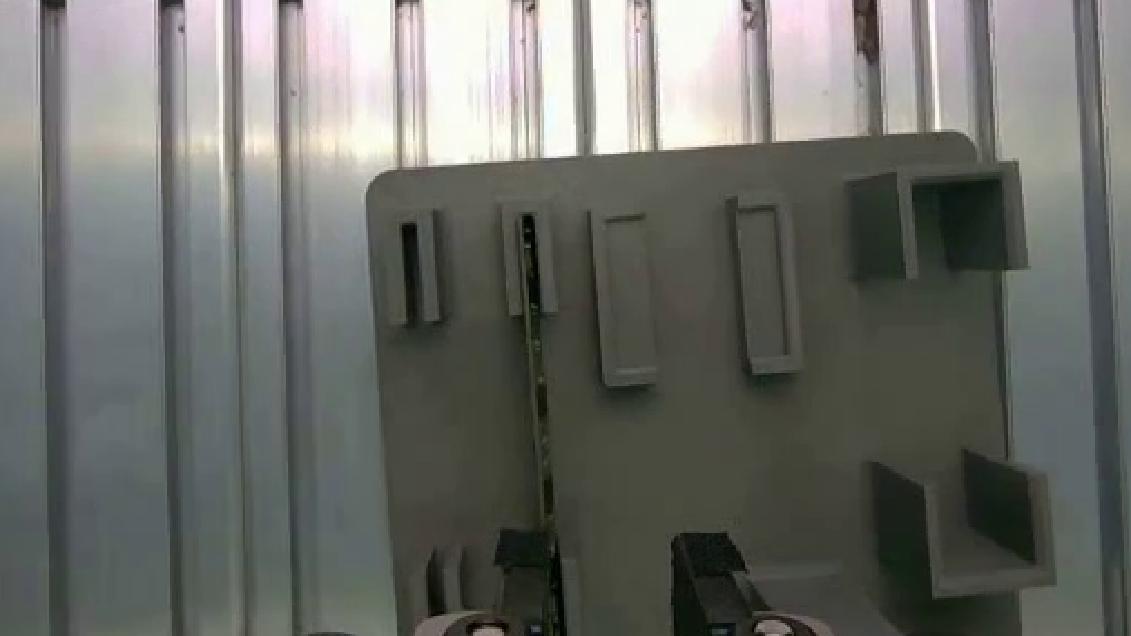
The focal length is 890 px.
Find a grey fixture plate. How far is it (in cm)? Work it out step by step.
Location: (723, 402)
Edge pixels: (386, 469), (1004, 419)
Apparent span = √((1004 − 386)² + (469 − 419)²) = 620 px
Actual span ≈ 20.7 cm
Distance = focal length × actual span / apparent span = 890 × 20.7 / 620 = 29.7 cm
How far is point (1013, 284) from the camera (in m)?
0.305
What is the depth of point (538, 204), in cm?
27.7
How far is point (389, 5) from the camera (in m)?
0.302
